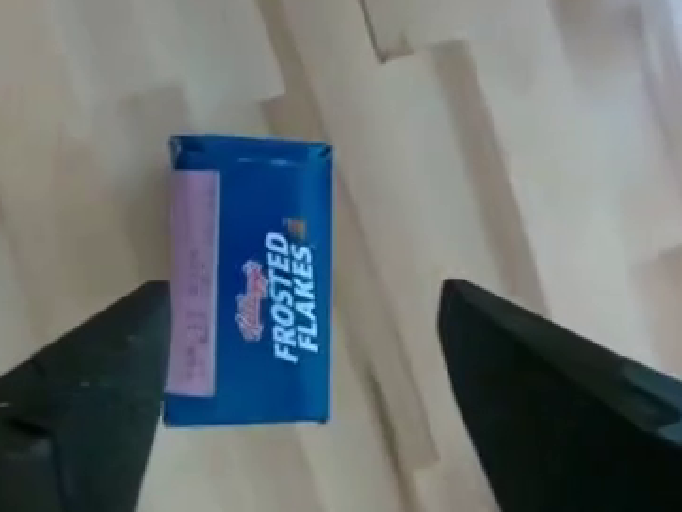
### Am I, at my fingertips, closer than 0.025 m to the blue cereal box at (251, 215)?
No

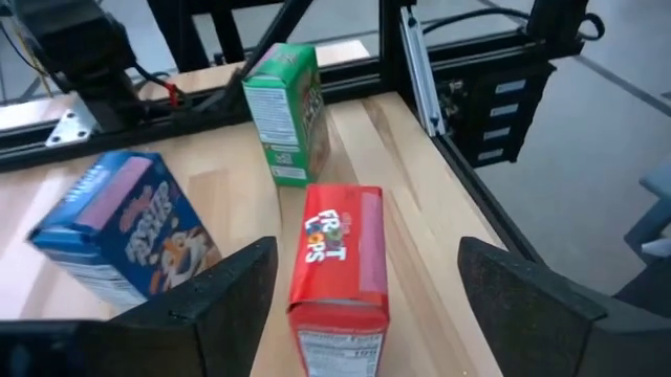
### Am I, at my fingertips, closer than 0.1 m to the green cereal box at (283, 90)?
No

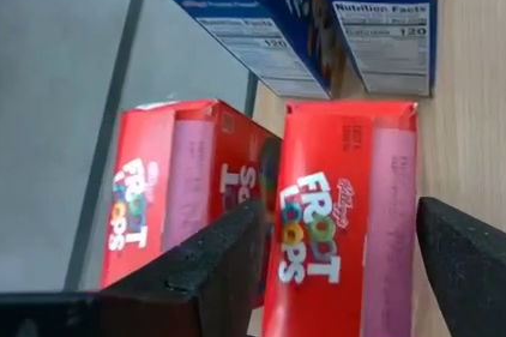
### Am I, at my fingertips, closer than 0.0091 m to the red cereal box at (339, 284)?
No

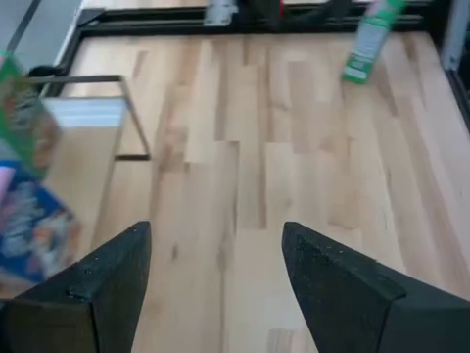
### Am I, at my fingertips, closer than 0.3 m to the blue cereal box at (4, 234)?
Yes

